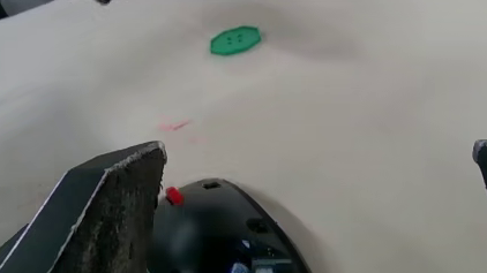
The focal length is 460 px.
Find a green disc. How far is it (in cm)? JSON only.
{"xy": [233, 42], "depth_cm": 40.5}
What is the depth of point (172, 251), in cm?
19.0
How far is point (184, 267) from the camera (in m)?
0.18
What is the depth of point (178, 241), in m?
0.19
